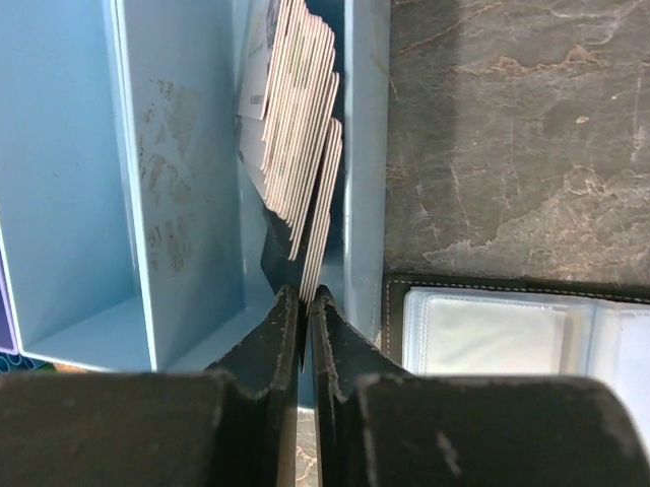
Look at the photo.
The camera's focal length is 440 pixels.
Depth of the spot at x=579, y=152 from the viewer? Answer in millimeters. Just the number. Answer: 164
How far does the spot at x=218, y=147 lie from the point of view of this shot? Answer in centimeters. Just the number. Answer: 18.2
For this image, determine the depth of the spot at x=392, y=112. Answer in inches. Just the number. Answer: 7.2
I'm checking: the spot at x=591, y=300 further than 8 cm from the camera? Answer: yes
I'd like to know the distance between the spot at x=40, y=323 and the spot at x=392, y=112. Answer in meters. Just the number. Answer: 0.178
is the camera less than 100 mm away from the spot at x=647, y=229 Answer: no
